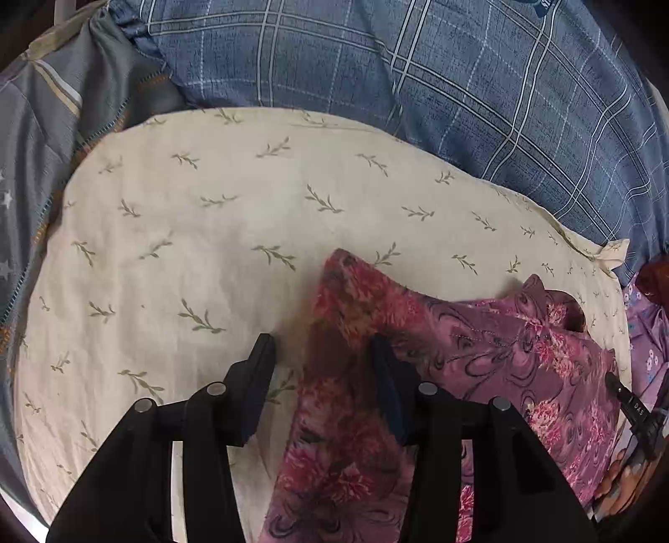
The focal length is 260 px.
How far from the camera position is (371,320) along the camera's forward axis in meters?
0.11

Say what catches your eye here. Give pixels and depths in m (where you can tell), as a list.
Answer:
- cream leaf-print pillow (209, 234): 0.130 m
- blue plaid pillow (418, 75): 0.201 m
- grey striped quilt (37, 138)

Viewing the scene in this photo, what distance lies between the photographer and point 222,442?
5.8cm

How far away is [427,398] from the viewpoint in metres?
0.07

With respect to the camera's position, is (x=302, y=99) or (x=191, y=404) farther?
(x=302, y=99)

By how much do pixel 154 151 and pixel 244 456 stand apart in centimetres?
19.7

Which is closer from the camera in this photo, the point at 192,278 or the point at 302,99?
the point at 192,278

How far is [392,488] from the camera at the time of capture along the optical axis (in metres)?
0.08

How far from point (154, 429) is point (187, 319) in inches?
2.44

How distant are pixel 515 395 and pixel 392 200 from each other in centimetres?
15.0

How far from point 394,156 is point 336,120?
0.05 metres

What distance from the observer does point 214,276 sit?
0.12 meters

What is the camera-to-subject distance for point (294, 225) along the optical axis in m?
0.14

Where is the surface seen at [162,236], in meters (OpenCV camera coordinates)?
(-0.093, -0.021, 0.126)

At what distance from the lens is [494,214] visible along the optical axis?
185mm

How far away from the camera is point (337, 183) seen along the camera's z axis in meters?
0.16

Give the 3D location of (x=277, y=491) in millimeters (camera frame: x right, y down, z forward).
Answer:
(-19, 87, 74)

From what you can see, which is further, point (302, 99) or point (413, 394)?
point (302, 99)
